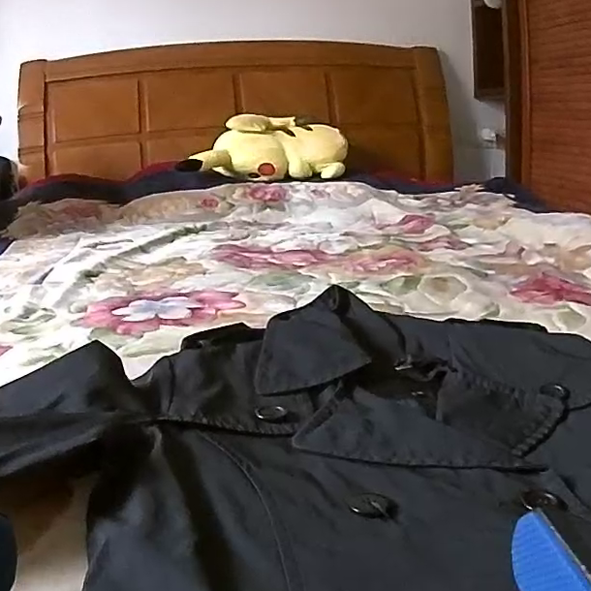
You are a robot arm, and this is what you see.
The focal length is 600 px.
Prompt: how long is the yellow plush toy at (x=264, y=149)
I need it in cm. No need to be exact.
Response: Roughly 38 centimeters at its longest.

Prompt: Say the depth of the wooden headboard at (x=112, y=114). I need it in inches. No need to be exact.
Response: Maybe 69 inches.

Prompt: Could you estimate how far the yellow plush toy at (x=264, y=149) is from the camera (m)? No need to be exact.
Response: Maybe 1.65 meters.

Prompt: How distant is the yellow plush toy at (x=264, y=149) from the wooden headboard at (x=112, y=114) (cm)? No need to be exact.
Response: I get 53 centimeters.

